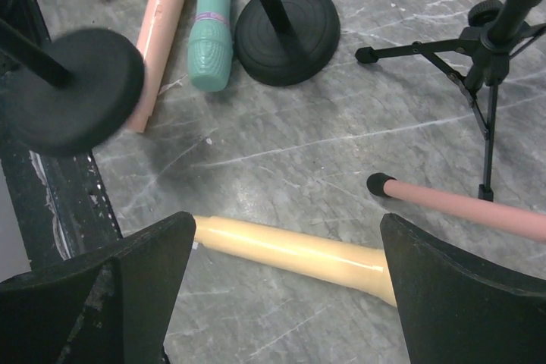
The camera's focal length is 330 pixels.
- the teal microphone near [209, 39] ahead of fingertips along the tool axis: 9 inches
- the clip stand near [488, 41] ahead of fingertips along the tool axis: 5 inches
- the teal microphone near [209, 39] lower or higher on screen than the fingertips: higher
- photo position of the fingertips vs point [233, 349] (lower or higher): higher
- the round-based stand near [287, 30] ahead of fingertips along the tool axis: 9 inches
